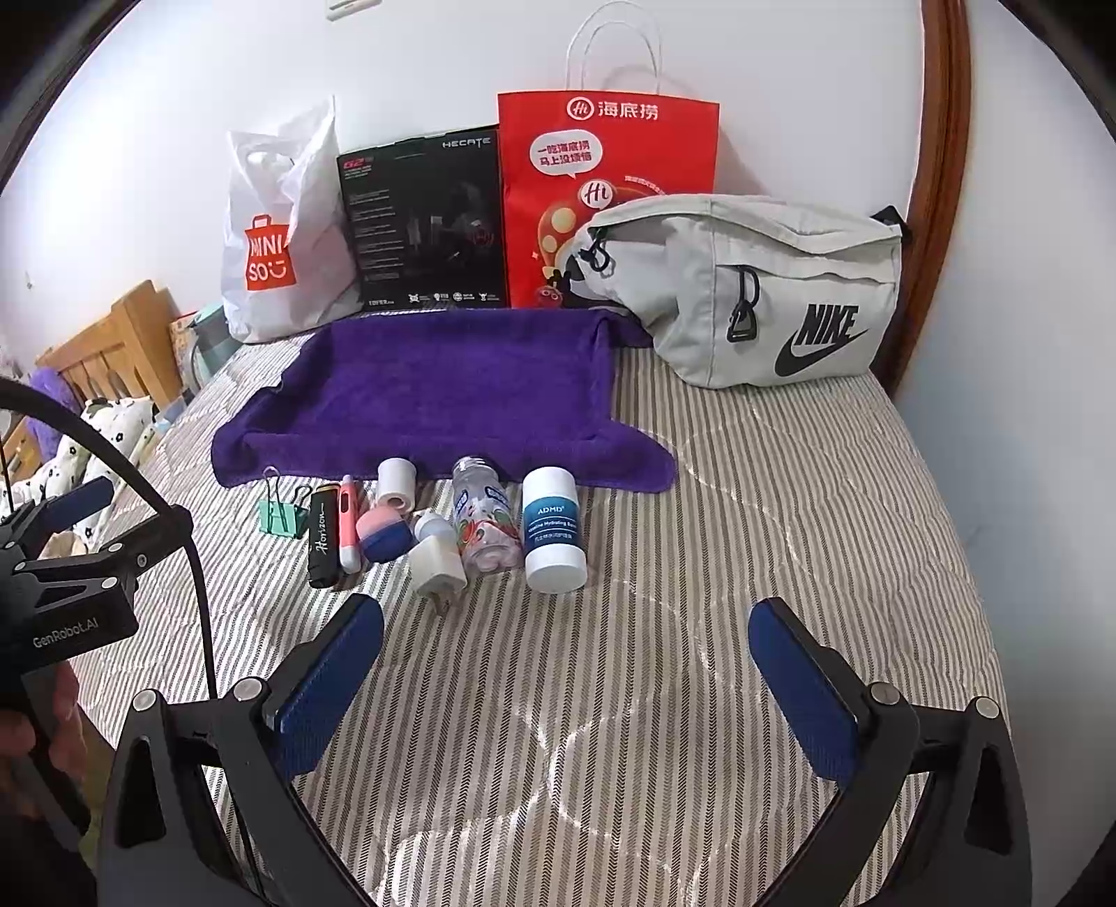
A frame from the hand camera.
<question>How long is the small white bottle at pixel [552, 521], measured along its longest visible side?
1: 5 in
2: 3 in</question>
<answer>2</answer>
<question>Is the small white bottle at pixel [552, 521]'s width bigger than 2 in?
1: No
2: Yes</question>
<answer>1</answer>
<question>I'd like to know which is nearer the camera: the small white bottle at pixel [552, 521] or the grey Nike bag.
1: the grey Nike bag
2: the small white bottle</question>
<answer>2</answer>
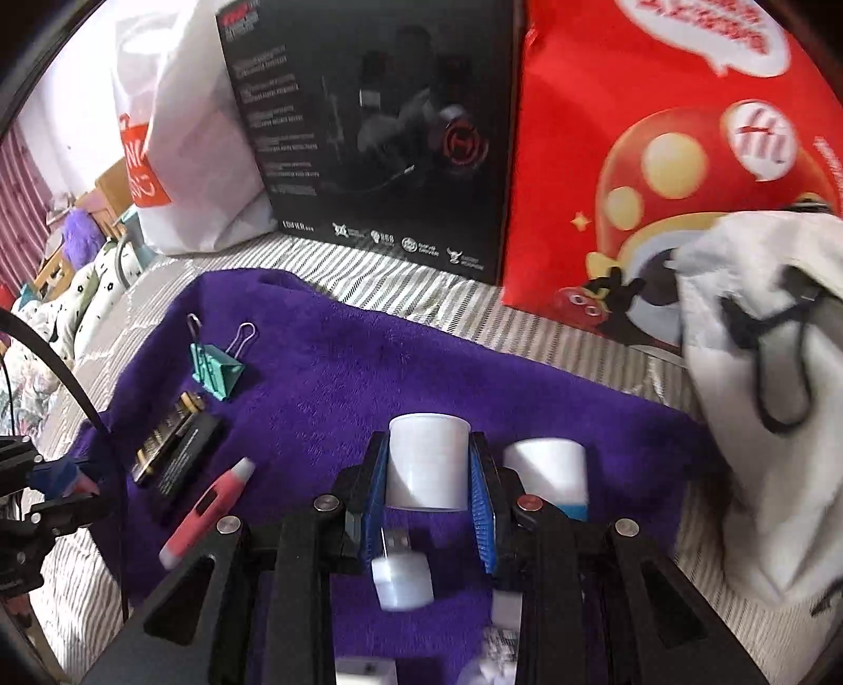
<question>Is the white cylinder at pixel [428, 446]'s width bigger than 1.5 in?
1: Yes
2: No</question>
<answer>2</answer>
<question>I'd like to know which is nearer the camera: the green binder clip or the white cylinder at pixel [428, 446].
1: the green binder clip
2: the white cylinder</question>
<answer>2</answer>
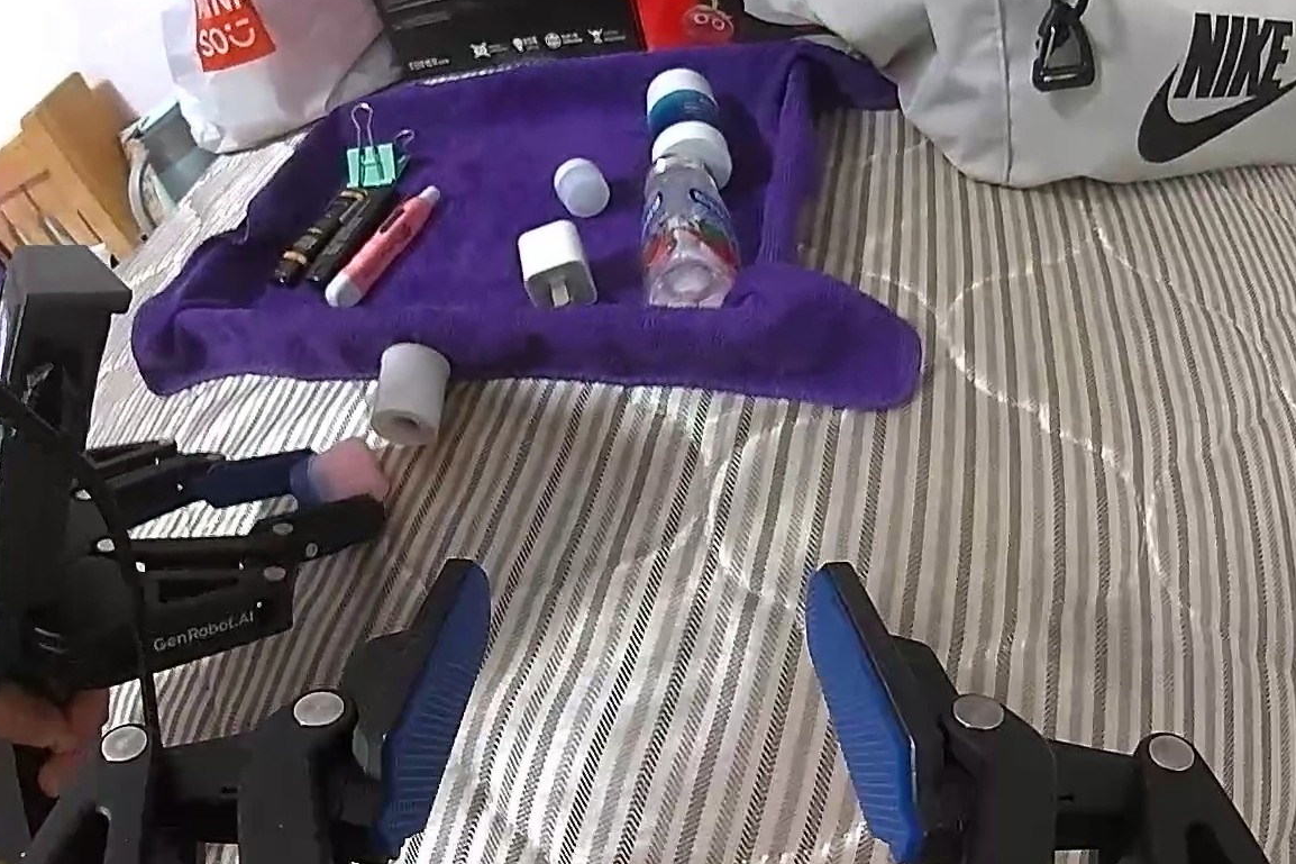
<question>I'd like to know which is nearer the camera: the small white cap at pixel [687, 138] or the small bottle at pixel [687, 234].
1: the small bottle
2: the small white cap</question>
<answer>1</answer>
